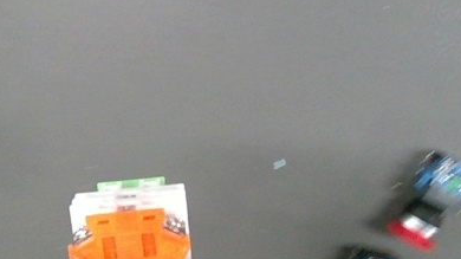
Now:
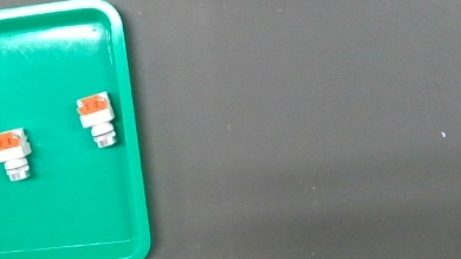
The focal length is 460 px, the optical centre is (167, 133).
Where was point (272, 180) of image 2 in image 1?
[42, 136]
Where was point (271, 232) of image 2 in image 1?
[22, 201]
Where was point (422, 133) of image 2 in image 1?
[253, 152]
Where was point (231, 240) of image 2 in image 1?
out of view
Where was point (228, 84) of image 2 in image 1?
out of view
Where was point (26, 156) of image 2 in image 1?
out of view
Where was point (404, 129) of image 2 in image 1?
[232, 138]
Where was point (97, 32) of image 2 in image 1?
out of view
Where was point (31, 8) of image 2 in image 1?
out of view
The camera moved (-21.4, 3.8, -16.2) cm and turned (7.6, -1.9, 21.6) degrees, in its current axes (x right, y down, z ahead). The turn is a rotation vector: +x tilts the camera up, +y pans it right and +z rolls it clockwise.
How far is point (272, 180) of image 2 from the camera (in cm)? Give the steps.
Same point in image 1: (42, 136)
Lens distortion: small
With the camera's turn undone = (42, 136) rotated by (-7.6, 1.9, -21.6) degrees = (77, 239)
Shift in x = 77 - 272 = -195 px
Pixels from centre = 77 - 167 = -90 px
Depth = (focal length * move right - pixels from centre * move ahead) / shift = (460 * (-21.4) - (-90) * (-16.2)) / (-195) = (-9844 - 1458) / (-195) = -11302 / (-195) = 58.0 cm
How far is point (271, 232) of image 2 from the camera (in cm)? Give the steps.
Same point in image 1: (22, 201)
Lens distortion: small
With the camera's turn undone = (22, 201) rotated by (-7.6, 1.9, -21.6) degrees = (81, 310)
Shift in x = 81 - 271 = -190 px
Pixels from centre = 81 - 167 = -86 px
Depth = (focal length * move right - pixels from centre * move ahead) / shift = (460 * (-21.4) - (-86) * (-16.2)) / (-190) = (-9844 - 1393.2) / (-190) = -11237.2 / (-190) = 59.1 cm
